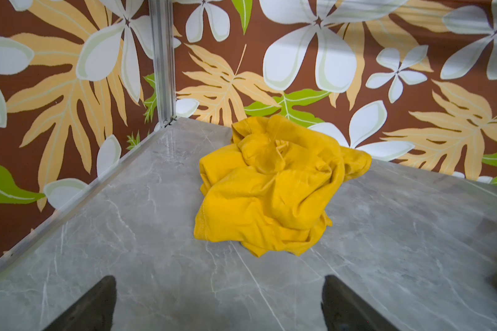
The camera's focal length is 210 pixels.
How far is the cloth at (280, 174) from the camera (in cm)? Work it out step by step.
Actual size ≈ 16.0 cm
Edge pixels: (248, 249), (301, 126)
Apparent size = √((301 - 248)² + (249 - 126)²) = 134 px
Distance = focal length × actual size / apparent size = 210 × 16.0 / 134 = 25.1 cm
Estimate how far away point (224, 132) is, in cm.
49.1
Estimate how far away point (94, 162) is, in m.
0.39
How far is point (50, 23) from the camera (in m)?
0.26
